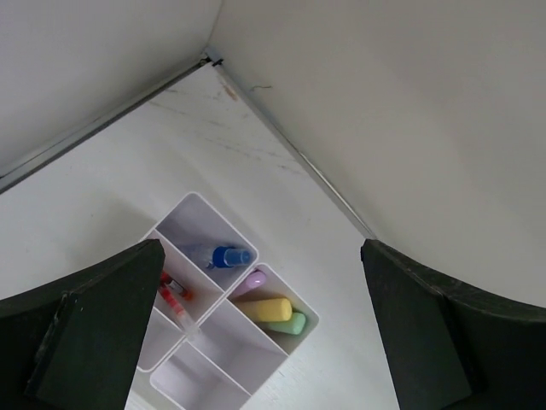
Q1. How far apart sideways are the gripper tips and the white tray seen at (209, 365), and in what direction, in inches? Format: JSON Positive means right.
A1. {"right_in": -2.5}

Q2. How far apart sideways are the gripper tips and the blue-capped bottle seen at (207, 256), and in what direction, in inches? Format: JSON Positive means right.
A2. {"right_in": -2.6}

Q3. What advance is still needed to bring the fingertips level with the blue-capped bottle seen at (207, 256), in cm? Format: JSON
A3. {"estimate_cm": 10.5}

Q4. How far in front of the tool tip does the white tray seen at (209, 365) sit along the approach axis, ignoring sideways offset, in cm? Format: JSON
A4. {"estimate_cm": 1.1}

